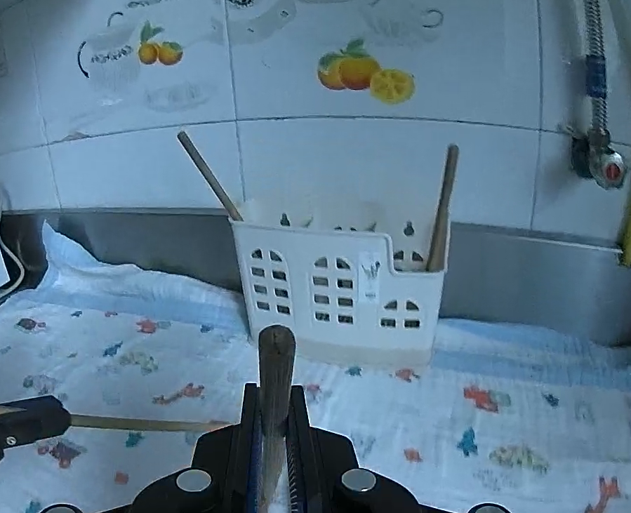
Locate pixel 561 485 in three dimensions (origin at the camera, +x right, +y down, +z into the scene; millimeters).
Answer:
(194, 168, 257)

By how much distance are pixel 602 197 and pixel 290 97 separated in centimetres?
35.4

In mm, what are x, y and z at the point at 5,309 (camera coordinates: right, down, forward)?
(-457, 71, 518)

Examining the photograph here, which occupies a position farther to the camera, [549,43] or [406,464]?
[549,43]

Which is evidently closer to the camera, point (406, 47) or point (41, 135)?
point (406, 47)

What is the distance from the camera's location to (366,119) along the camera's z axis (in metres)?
0.434

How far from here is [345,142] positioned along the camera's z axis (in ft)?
1.474

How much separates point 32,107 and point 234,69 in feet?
1.163

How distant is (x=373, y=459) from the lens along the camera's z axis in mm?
304

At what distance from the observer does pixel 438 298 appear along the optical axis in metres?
0.369

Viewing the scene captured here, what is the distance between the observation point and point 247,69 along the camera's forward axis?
0.443 metres

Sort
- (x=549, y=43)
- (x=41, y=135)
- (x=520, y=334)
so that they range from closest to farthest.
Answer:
(x=549, y=43) < (x=520, y=334) < (x=41, y=135)

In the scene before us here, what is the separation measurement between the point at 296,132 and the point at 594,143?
1.023 feet

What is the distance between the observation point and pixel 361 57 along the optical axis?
16.07 inches

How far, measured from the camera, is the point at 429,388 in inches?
14.80

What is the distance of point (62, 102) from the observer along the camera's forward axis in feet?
1.705

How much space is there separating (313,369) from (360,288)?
95 mm
